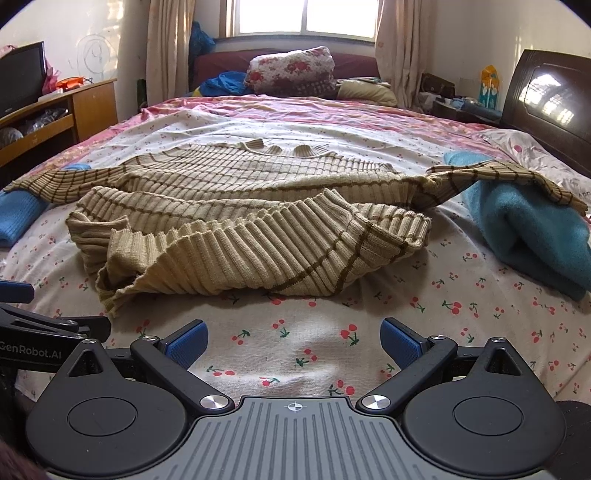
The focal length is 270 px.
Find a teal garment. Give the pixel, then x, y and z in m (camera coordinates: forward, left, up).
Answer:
(532,236), at (0.216, -0.254, 0.019)

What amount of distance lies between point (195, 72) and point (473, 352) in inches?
103.91

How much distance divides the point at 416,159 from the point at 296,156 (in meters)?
0.264

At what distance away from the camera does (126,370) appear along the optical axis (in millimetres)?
71

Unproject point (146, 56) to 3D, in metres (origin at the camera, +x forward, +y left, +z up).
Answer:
(1.678, 1.303, 1.731)

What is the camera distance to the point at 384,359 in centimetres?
17.1

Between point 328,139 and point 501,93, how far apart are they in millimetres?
1701

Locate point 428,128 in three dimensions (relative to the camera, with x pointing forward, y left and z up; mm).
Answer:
(805, -459, 437)

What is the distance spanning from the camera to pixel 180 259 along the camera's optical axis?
0.612 feet

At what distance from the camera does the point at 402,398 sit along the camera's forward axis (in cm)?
5.5

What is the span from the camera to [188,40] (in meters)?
1.725

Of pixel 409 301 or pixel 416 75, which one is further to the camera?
pixel 416 75

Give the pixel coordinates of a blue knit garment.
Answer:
(17, 216)

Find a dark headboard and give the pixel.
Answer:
(554, 100)

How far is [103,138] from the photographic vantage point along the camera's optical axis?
63.7 cm

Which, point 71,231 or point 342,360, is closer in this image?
point 342,360

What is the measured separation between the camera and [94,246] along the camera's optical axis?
0.193 meters

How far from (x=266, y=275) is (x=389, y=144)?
487 millimetres

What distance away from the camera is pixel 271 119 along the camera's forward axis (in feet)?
2.355

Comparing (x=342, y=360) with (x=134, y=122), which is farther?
(x=134, y=122)

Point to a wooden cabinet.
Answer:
(74, 107)
